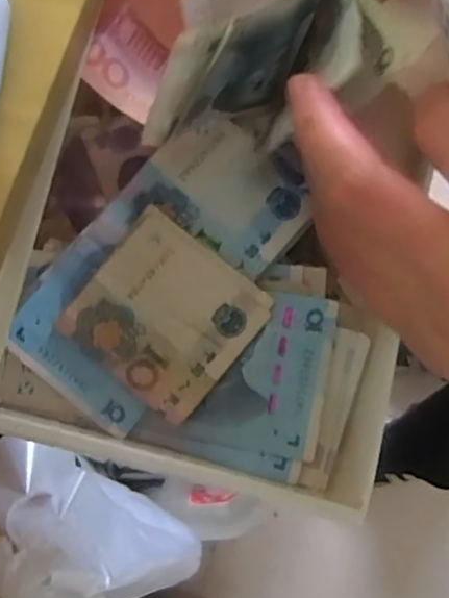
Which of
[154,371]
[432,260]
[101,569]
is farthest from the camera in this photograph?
[101,569]

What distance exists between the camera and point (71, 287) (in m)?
0.287

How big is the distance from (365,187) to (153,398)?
0.131 m

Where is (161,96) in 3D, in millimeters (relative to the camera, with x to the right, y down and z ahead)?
(-24, -76, 252)

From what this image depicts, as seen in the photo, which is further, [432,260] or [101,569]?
[101,569]

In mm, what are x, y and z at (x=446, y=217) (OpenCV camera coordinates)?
(65, -24, 207)

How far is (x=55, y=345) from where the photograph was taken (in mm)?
283

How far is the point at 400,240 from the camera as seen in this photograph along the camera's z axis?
0.693 ft

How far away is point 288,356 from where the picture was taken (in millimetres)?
290

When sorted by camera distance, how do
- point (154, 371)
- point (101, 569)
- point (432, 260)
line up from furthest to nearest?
1. point (101, 569)
2. point (154, 371)
3. point (432, 260)

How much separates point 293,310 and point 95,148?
114 mm

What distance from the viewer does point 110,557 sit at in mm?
429

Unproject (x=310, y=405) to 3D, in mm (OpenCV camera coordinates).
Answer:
(36, 45, 286)

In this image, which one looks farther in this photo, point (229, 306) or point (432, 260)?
point (229, 306)

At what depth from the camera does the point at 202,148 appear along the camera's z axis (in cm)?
29.4

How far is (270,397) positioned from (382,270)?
0.275ft

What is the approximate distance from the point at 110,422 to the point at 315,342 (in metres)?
0.095

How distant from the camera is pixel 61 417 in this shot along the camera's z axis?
0.947 ft

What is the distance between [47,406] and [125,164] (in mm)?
114

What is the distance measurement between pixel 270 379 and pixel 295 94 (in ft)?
0.387

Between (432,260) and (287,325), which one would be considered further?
(287,325)

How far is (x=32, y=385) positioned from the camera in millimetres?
288

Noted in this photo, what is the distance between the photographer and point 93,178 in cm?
29.8
